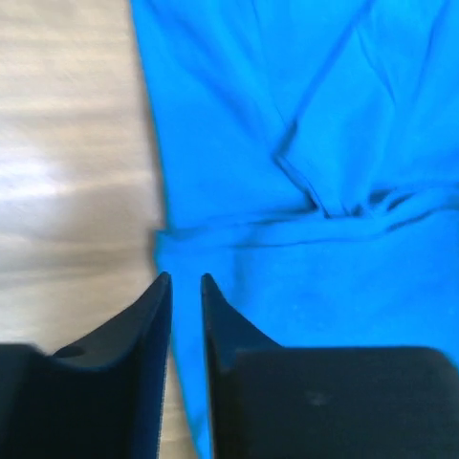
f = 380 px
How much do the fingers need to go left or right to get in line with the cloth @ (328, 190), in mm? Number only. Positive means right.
82
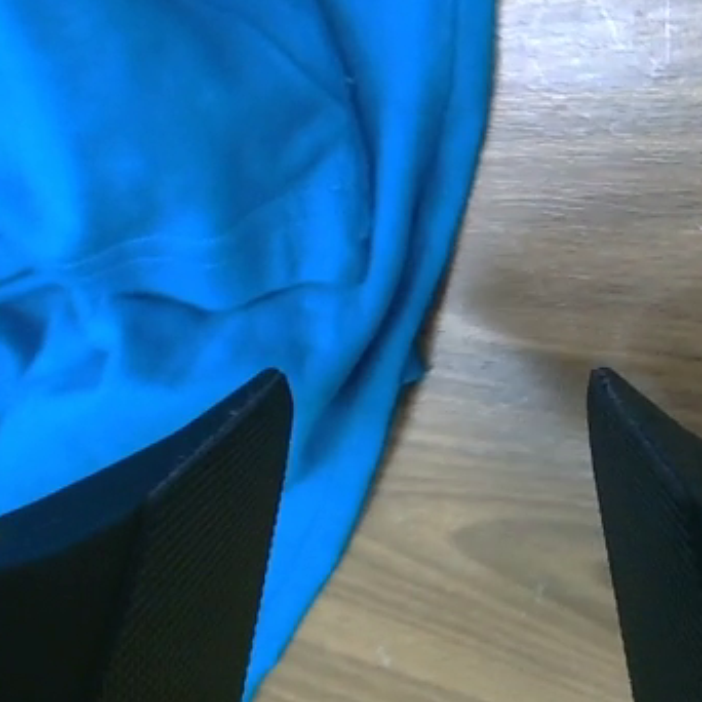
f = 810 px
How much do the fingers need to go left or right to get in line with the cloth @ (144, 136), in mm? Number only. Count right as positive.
-57
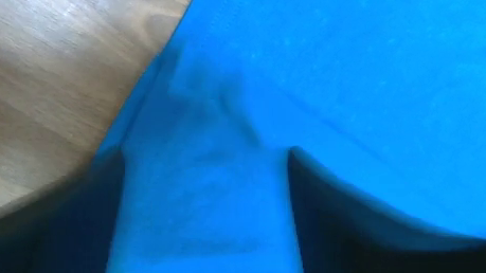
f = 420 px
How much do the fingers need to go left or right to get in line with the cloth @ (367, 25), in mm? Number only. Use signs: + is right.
82
